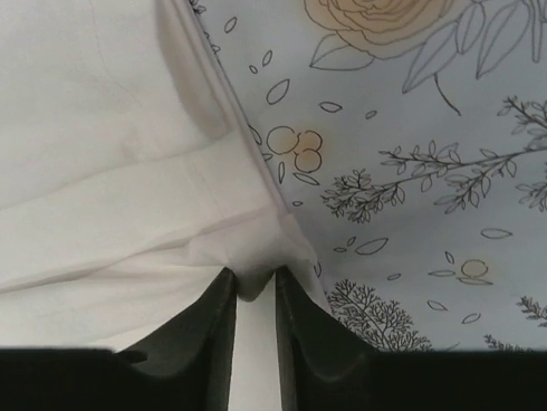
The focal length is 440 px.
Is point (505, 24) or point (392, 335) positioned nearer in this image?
point (505, 24)

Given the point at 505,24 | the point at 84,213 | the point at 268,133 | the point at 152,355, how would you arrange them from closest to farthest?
the point at 152,355, the point at 505,24, the point at 268,133, the point at 84,213

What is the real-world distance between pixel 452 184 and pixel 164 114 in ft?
0.281

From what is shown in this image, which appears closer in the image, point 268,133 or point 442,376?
point 442,376

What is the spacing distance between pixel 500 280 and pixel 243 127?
0.092 metres

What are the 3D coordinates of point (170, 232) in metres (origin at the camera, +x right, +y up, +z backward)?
(-0.035, -0.009, -0.149)

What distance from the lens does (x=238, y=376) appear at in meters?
0.185

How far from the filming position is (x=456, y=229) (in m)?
0.132

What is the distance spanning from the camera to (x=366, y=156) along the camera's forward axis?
126 millimetres

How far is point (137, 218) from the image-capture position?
15.0 centimetres

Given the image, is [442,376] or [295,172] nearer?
[442,376]

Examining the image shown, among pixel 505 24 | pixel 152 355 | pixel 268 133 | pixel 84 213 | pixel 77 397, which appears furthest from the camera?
pixel 84 213

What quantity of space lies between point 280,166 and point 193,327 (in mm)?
60

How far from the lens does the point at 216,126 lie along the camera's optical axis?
13.1 cm

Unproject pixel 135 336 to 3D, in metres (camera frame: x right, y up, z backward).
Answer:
(-0.058, -0.055, -0.179)

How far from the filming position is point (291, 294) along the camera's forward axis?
115 millimetres

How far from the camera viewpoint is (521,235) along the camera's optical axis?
12.8 cm

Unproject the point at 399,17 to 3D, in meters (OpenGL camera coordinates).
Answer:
(0.030, 0.045, -0.106)

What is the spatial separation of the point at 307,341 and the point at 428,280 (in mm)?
74

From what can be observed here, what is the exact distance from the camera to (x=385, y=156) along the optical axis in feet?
0.410

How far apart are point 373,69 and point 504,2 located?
31mm

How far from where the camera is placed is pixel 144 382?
0.136ft

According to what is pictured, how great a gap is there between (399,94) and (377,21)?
0.019 metres
